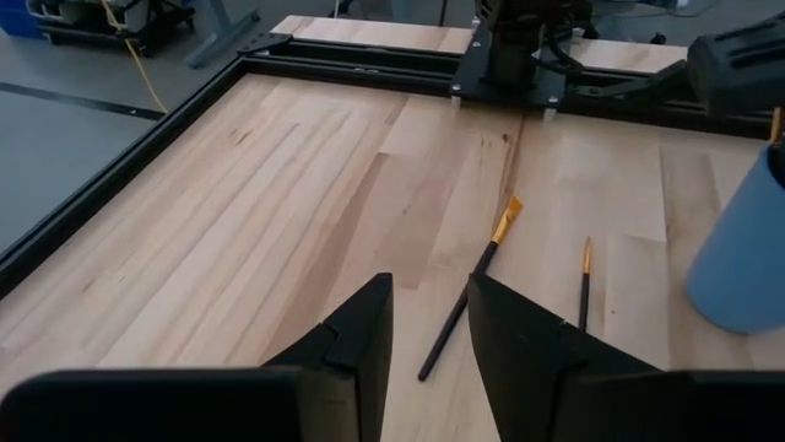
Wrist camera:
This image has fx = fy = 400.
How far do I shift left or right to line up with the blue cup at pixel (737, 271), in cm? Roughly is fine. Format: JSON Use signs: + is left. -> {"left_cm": -20}
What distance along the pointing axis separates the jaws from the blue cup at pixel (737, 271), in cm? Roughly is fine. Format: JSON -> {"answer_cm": 12}
